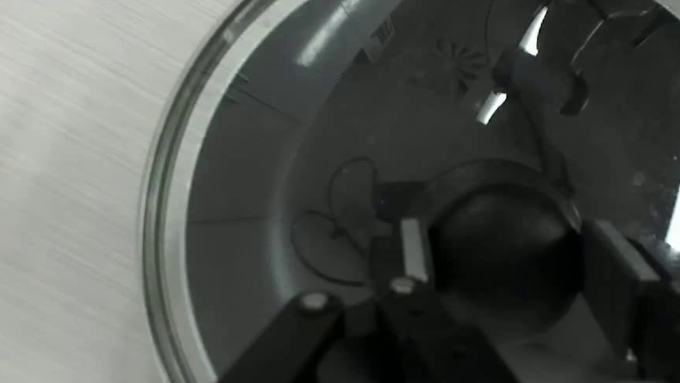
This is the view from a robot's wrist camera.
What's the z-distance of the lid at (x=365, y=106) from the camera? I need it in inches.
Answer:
8.5 inches
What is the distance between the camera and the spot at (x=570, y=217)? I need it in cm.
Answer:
15.6 centimeters
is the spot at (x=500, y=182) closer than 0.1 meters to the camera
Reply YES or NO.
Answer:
NO
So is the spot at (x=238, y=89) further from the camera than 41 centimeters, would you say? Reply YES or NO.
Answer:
NO
